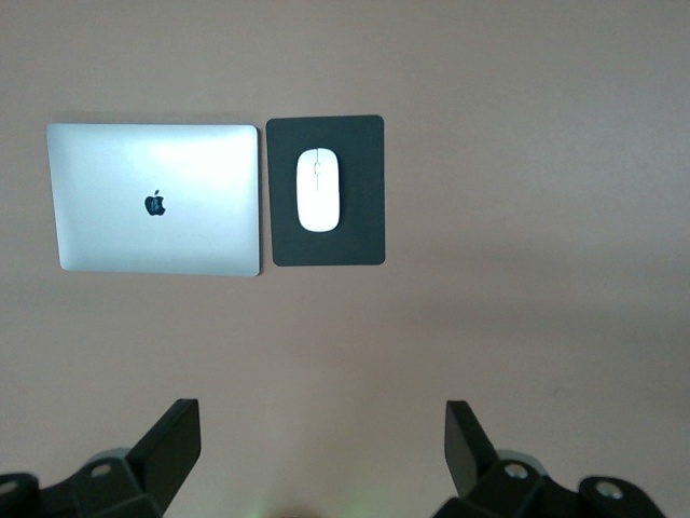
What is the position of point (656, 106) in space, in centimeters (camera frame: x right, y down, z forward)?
(41.1, -21.0, 55.4)

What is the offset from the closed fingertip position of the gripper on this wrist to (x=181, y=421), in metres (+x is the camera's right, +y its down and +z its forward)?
(-0.044, -0.011, -0.030)

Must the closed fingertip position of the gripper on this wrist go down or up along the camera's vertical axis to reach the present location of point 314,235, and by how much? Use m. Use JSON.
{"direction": "up", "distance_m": 0.102}

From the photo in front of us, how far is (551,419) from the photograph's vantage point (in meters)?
0.638

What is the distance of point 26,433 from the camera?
680 millimetres

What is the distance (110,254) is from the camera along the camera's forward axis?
0.617 meters

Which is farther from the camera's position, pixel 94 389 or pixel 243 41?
pixel 94 389

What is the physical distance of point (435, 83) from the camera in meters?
0.560

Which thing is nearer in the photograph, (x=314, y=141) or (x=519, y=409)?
(x=314, y=141)

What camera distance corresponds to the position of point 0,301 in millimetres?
641

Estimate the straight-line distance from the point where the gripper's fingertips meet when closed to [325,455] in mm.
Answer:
558

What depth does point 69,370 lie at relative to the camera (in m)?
0.658

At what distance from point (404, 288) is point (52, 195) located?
1.756 ft

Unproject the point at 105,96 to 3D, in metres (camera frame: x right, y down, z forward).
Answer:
(-0.341, -0.234, 0.581)

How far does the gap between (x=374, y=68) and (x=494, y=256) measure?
308 mm

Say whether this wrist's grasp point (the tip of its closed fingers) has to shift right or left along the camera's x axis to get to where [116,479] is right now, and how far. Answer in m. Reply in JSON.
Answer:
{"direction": "left", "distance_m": 0.046}

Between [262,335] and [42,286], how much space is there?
346 millimetres

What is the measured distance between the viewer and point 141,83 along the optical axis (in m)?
0.576

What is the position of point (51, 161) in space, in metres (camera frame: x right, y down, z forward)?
(-0.428, -0.147, 0.596)

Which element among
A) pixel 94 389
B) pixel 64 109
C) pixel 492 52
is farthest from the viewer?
pixel 94 389

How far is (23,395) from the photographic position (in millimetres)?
669

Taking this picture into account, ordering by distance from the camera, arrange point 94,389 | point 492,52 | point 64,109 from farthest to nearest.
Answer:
point 94,389
point 64,109
point 492,52

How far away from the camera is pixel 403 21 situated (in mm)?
548

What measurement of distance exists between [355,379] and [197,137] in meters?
0.420

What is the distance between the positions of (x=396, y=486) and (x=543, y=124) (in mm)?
588

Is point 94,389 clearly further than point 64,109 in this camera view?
Yes

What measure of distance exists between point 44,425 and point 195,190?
1.542ft
